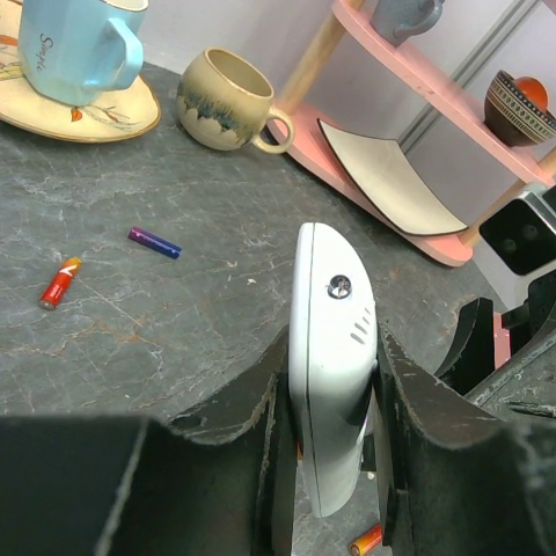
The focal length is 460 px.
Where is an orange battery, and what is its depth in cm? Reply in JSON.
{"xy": [370, 539], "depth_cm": 32.3}
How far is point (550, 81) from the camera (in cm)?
77.3
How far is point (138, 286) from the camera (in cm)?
35.1
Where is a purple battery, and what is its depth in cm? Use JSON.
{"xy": [138, 234], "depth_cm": 37.4}
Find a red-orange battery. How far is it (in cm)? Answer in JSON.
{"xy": [51, 298], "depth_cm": 29.5}
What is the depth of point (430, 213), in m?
0.707
